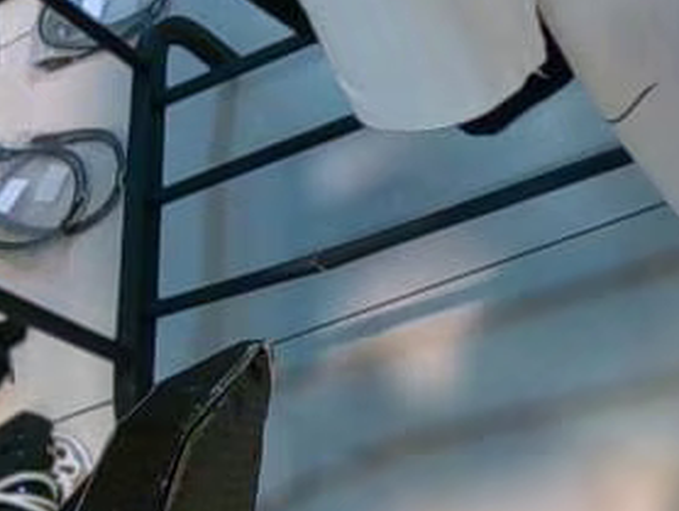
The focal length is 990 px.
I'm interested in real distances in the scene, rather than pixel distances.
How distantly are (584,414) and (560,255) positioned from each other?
136mm

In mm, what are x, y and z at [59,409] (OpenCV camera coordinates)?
(-279, 155, 1057)

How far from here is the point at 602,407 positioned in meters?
0.742

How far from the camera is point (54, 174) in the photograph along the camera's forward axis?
4.165ft

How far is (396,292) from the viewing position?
0.864 meters

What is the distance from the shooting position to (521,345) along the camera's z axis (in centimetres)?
79.6

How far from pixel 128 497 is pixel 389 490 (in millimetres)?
748

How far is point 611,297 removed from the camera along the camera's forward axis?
771mm

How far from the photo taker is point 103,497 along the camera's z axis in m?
0.084

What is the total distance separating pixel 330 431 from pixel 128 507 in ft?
2.552

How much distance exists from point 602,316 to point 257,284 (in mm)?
317

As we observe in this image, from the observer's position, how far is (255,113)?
1.042 m

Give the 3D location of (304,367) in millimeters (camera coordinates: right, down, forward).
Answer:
(-28, 97, 879)

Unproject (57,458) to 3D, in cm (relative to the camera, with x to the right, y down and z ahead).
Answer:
(-26.7, 19.4, 100.3)

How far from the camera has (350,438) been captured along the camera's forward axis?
839 mm

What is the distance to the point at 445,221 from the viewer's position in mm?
861
